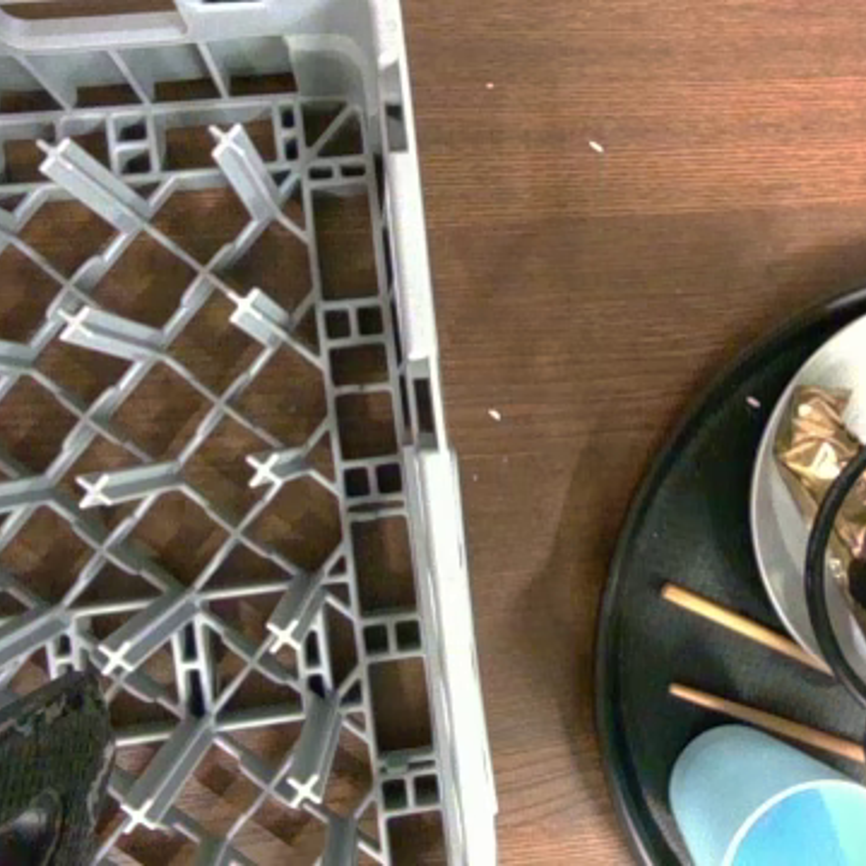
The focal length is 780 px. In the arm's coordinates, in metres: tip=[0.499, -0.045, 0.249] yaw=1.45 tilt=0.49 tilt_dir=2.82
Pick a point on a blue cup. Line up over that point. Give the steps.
Blue cup: pixel (737, 821)
Spot straight below the gripper: (442, 552)
Error right in the image ~ 0.107 m
Error up in the image ~ -0.100 m
Image right, in the arm's axes = (cos(yaw), sin(yaw)) = (cos(1.45), sin(1.45)) = (0.121, 0.993)
Image up, in the arm's axes = (-sin(yaw), cos(yaw)) = (-0.993, 0.121)
Move = error right * image right + error up * image up = 0.107 * (0.121, 0.993) + (-0.100) * (-0.993, 0.121) = (0.112, 0.094) m
Goal = tip + move = (0.499, -0.045) + (0.112, 0.094) = (0.611, 0.049) m
Length of the move = sqrt(0.112**2 + 0.094**2) = 0.146 m
Lined up before the move (within 0.02 m)? 0.146 >= 0.02, so no
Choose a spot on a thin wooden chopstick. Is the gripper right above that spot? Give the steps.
Thin wooden chopstick: pixel (710, 701)
Spot straight below the gripper: (442, 552)
Error right in the image ~ 0.127 m
Error up in the image ~ -0.081 m
Image right, in the arm's axes = (cos(yaw), sin(yaw)) = (cos(1.45), sin(1.45)) = (0.121, 0.993)
Image up, in the arm's axes = (-sin(yaw), cos(yaw)) = (-0.993, 0.121)
Move = error right * image right + error up * image up = 0.127 * (0.121, 0.993) + (-0.081) * (-0.993, 0.121) = (0.096, 0.116) m
Goal = tip + move = (0.499, -0.045) + (0.096, 0.116) = (0.595, 0.071) m
Length of the move = sqrt(0.096**2 + 0.116**2) = 0.151 m
Lined up (within 0.02 m)? 0.151 >= 0.02, so no
